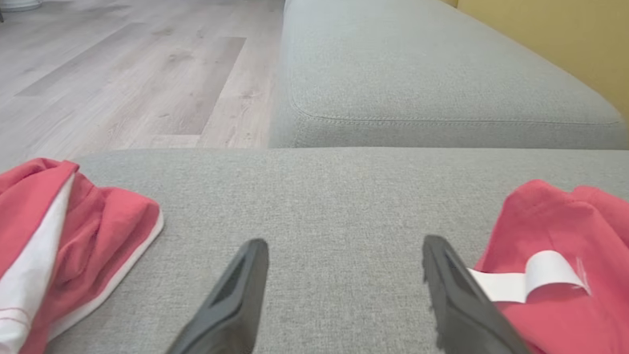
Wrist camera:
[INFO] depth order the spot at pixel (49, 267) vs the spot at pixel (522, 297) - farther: the spot at pixel (49, 267)
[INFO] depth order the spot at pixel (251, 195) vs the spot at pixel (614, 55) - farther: the spot at pixel (614, 55)
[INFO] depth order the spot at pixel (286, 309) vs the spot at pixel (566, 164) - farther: the spot at pixel (566, 164)
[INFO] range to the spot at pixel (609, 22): 69.3 cm
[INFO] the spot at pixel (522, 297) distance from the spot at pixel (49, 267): 21.7 cm
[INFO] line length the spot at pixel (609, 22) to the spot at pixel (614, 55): 6.8 cm
